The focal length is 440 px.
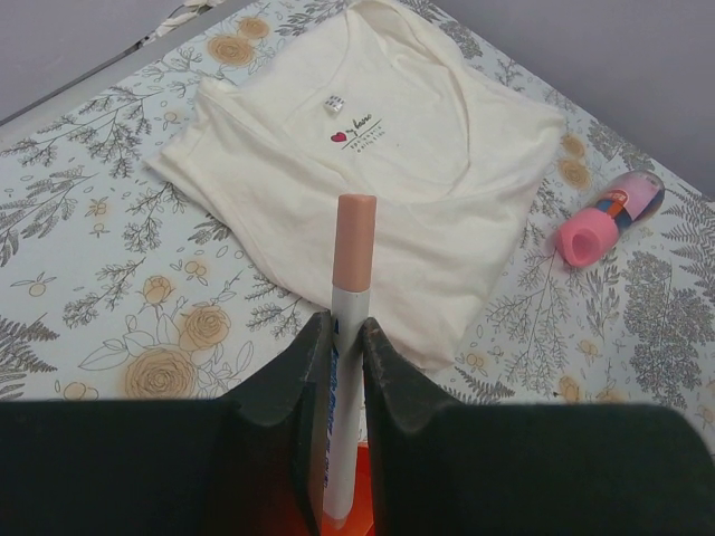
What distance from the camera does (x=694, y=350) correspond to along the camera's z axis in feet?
1.28

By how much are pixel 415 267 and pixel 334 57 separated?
219mm

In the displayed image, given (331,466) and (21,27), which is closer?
(331,466)

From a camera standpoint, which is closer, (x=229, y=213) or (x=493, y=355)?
(x=229, y=213)

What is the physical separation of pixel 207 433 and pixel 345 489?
14.3 cm

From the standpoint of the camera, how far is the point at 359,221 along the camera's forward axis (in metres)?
0.14

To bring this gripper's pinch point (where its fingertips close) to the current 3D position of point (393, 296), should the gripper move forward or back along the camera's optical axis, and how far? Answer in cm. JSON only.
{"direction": "forward", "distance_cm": 13.8}

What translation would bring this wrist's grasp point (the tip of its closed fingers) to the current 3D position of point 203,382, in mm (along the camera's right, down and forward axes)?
(-85, 48, 111)

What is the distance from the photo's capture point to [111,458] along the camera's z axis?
0.102ft

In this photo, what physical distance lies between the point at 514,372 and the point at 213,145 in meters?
0.27

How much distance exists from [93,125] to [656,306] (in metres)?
0.49

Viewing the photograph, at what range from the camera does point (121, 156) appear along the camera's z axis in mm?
309

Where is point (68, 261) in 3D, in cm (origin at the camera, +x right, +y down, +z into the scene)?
(-17.3, -0.6, 26.7)

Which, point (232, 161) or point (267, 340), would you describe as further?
point (232, 161)

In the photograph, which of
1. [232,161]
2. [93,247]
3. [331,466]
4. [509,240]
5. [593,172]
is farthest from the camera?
[593,172]

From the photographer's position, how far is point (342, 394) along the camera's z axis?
0.15 meters

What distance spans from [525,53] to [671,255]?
0.29m

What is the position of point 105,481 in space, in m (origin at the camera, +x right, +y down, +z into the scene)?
(-0.017, 0.015, 0.030)

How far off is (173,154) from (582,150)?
41.4cm

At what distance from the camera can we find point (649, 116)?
0.51 meters

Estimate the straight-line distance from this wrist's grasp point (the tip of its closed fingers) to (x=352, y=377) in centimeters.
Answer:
1.9

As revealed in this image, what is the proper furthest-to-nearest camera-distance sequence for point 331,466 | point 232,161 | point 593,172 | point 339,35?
point 593,172 > point 339,35 > point 232,161 > point 331,466

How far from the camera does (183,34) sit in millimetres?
390

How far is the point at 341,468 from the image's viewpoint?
0.16m

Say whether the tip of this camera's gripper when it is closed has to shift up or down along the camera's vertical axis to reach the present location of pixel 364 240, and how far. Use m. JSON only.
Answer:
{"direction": "up", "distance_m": 0.028}

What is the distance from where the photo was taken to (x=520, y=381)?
0.32m

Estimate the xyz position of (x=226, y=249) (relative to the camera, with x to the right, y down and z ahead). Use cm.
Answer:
(-8.4, -1.5, 30.1)
